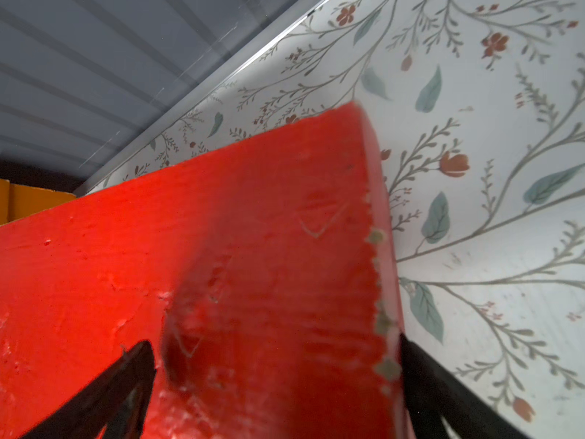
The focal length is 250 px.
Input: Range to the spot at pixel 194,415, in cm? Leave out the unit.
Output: 8.3
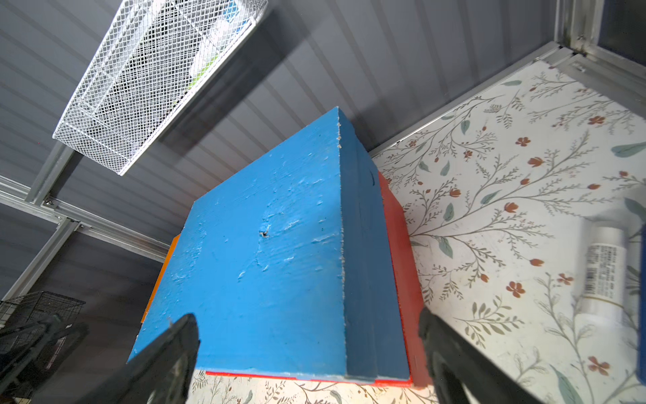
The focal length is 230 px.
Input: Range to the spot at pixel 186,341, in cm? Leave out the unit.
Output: 8.6
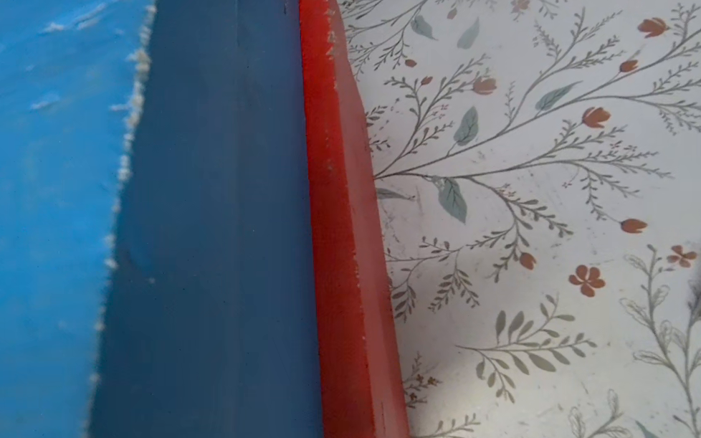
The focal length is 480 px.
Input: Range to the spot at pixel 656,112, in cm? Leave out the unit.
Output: 32.5
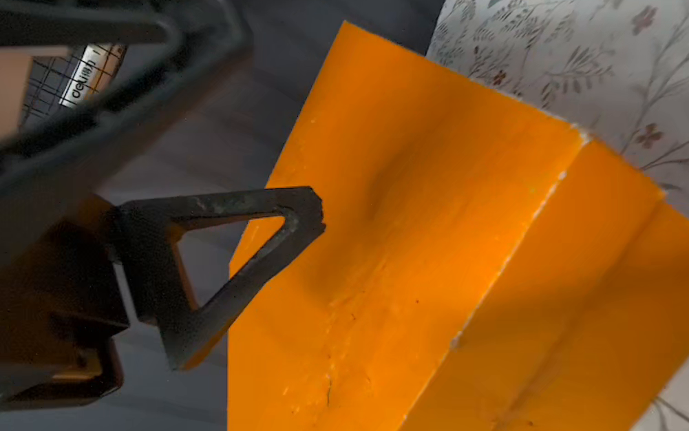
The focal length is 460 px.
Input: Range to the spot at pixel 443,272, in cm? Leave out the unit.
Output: 16.2
